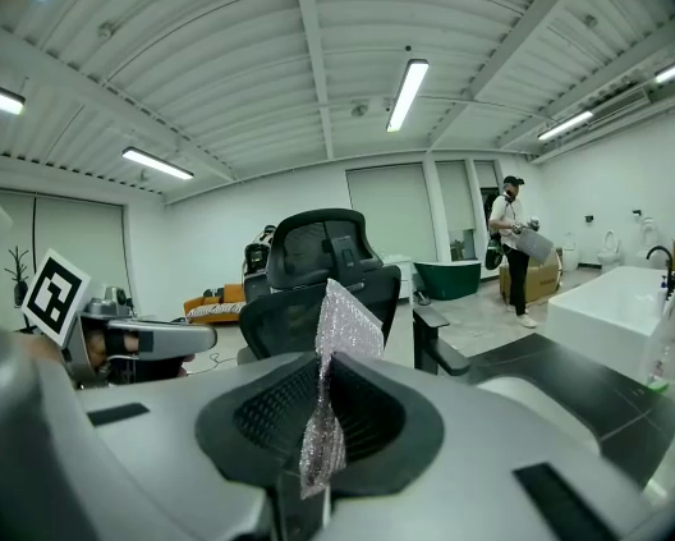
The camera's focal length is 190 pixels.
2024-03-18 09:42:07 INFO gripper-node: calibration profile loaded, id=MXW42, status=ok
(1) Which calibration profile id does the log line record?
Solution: The log line records the profile id MXW42.
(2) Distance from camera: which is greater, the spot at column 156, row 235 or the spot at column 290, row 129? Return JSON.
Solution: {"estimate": "spot at column 156, row 235"}
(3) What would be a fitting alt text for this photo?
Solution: A wide-angle view from a gripper in a bright white showroom, with office furniture and bathroom fixtures around it.
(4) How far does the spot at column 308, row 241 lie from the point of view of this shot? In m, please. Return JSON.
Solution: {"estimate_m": 0.49}
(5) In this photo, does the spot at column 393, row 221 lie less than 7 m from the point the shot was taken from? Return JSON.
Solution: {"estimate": true}
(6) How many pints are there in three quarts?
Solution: Six pints
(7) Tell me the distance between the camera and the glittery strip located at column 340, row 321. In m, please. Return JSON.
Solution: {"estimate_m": 0.13}
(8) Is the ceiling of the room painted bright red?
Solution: No, the ceiling is a pale white or grey.
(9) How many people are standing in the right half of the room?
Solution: There is one person standing there.
